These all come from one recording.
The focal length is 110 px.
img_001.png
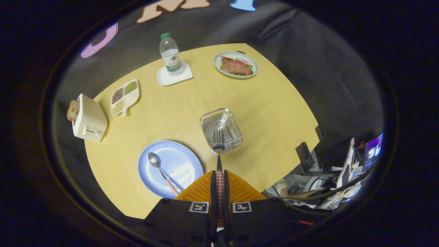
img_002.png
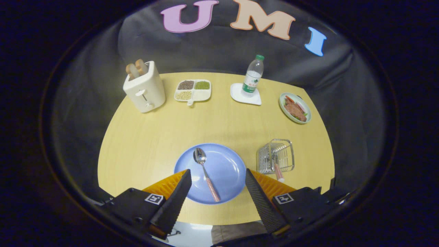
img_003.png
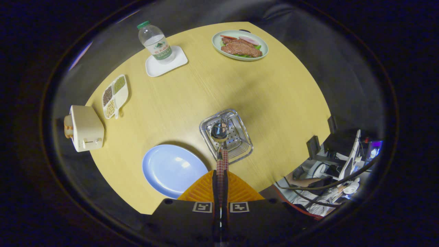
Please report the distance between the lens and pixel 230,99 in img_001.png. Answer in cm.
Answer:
Estimated at 37.5 centimetres.
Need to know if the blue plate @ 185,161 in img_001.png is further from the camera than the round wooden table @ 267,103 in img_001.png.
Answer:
no
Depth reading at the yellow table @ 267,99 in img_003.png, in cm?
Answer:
30.2 centimetres from the camera.
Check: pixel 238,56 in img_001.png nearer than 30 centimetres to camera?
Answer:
no
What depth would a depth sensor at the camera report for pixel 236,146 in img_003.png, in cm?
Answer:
I'd estimate 28.3 centimetres.
